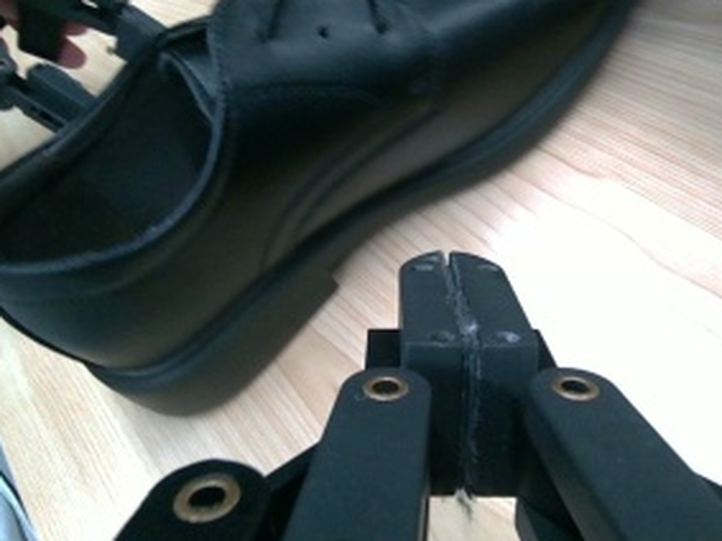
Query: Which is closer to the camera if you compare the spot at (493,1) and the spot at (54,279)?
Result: the spot at (54,279)
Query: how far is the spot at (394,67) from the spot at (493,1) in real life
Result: 4.9 cm
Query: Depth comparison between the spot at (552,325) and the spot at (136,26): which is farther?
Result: the spot at (136,26)
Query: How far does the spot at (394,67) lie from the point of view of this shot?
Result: 17.3 cm
